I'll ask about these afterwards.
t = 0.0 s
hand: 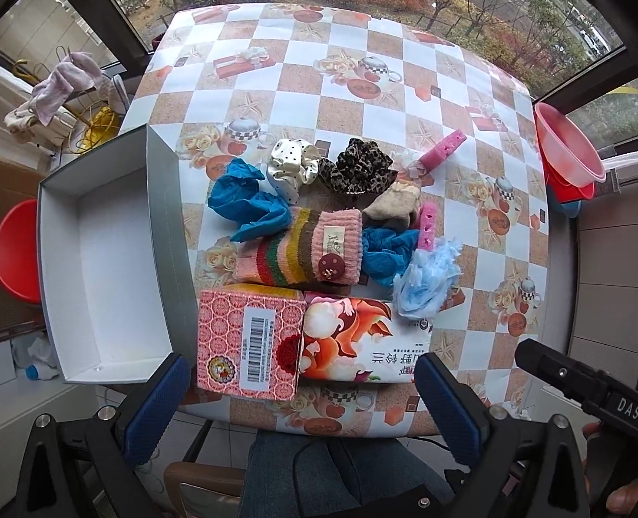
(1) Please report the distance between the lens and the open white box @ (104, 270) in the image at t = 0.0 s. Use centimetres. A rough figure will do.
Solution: 30 cm
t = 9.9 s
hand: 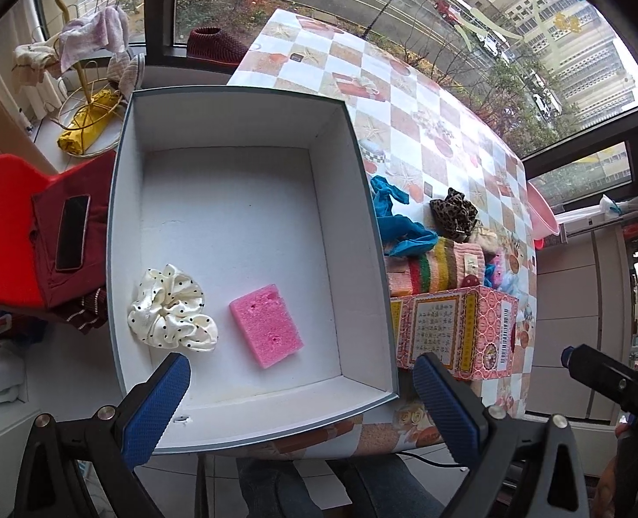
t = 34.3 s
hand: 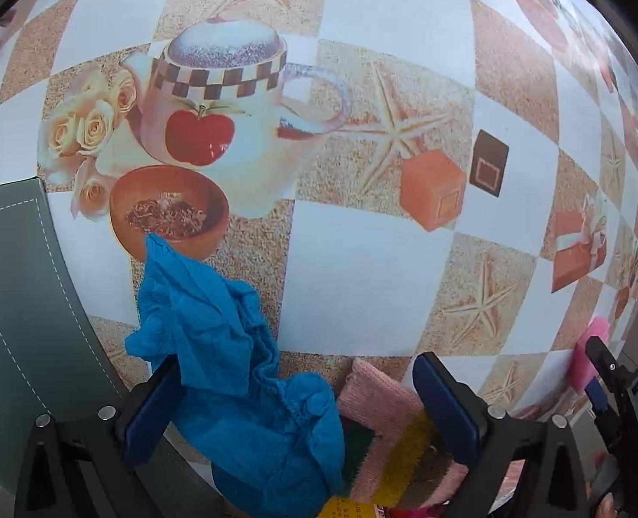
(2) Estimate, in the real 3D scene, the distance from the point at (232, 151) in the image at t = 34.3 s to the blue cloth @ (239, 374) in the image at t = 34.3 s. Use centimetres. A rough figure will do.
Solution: 8 cm
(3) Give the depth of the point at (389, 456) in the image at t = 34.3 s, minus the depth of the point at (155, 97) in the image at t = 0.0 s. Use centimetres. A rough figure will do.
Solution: -23 cm
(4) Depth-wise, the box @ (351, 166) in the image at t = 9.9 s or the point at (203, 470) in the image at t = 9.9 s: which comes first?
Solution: The box @ (351, 166) in the image at t = 9.9 s
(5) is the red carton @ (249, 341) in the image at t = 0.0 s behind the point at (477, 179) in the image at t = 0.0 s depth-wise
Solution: No
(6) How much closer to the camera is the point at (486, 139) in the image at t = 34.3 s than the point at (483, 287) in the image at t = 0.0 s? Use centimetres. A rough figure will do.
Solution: 27 cm
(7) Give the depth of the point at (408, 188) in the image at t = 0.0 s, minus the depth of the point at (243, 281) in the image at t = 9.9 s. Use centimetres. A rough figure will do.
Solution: 4 cm
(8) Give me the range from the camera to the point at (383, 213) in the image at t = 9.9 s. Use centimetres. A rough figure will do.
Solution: 32 cm
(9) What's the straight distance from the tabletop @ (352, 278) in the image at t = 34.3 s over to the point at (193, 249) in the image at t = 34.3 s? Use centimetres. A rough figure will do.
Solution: 6 cm
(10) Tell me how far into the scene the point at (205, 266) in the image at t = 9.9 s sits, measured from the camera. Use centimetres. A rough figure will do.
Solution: 25 cm
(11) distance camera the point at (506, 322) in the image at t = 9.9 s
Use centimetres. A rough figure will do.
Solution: 19 cm
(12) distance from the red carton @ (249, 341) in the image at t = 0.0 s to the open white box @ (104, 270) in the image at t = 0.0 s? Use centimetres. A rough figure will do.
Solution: 30 cm
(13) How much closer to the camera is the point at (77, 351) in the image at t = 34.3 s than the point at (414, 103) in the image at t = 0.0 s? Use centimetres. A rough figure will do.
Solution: 28 cm
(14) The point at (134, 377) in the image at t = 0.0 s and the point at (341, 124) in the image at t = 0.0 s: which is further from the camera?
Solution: The point at (341, 124) in the image at t = 0.0 s
